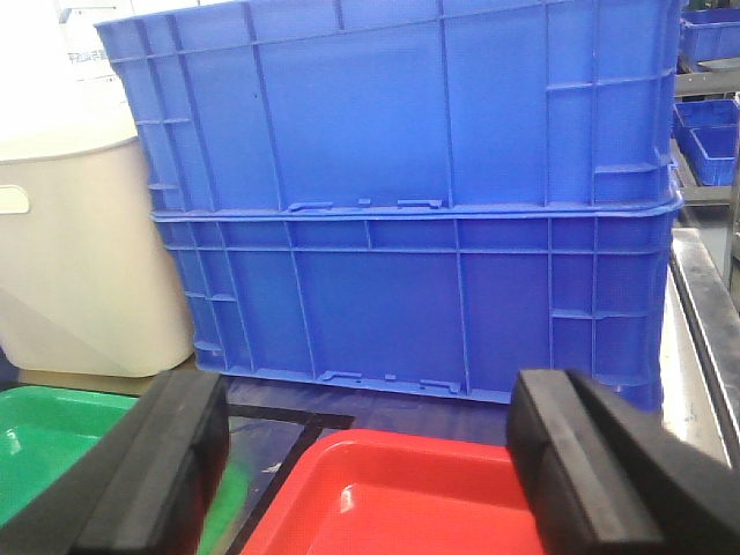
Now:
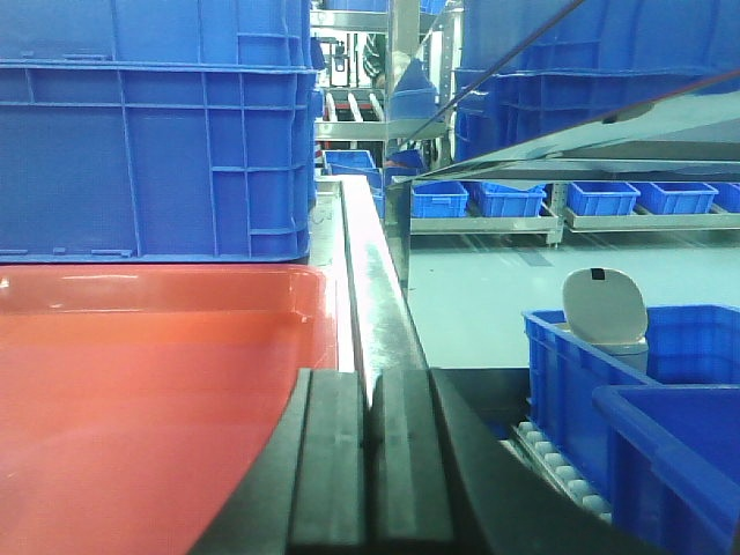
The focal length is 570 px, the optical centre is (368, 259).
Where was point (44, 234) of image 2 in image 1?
[377, 362]
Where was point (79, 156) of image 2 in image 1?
[411, 296]
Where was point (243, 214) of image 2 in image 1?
[587, 361]
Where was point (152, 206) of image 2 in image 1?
[482, 345]
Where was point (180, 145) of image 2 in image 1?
[517, 288]
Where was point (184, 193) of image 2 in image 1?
[518, 335]
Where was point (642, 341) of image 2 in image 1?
out of view
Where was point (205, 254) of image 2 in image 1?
hidden
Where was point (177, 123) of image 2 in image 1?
[515, 266]
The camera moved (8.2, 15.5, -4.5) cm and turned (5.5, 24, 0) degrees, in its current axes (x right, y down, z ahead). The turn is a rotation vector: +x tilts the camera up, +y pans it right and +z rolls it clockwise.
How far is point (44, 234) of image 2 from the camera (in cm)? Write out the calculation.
Same point in image 1: (377, 362)
Lens distortion: small
With the camera's turn undone = (377, 362) rotated by (-5.5, -24, 0) degrees = (122, 432)
Shift in y = 432 - 234 = 198 px
Pixels from centre = 432 - 259 = 173 px
Depth = (focal length × move down - pixels from centre × move ahead) / shift = (570 × 15.5 - 173 × (-4.5)) / 198 = (8835 - (-778.5)) / 198 = 9613.5 / 198 = 48.6 cm
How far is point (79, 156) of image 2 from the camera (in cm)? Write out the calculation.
Same point in image 1: (411, 296)
Lens distortion: small
With the camera's turn undone = (411, 296) rotated by (-5.5, -24, 0) degrees = (163, 356)
Shift in y = 356 - 156 = 200 px
Pixels from centre = 356 - 259 = 97 px
Depth = (focal length × move down - pixels from centre × move ahead) / shift = (570 × 15.5 - 97 × (-4.5)) / 200 = (8835 - (-436.5)) / 200 = 9271.5 / 200 = 46.4 cm
